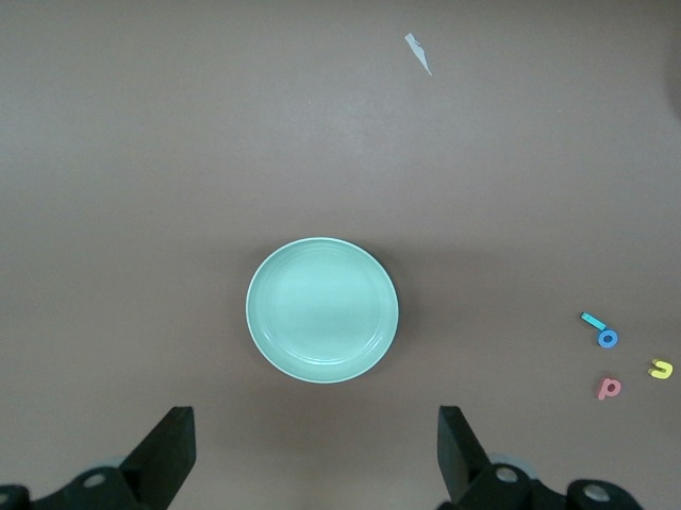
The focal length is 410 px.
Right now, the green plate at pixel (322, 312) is 39.1 centimeters from the gripper tips.
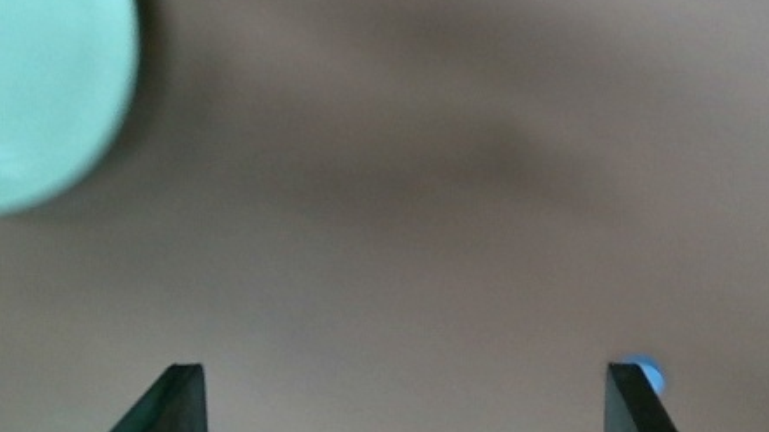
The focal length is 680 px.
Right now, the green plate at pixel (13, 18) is 24.7 centimeters from the gripper tips.
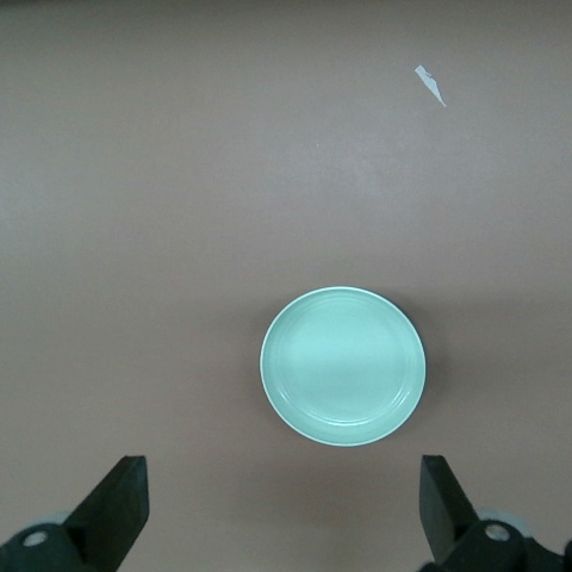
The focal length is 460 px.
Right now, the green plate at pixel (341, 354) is 40.8 centimeters from the gripper tips.
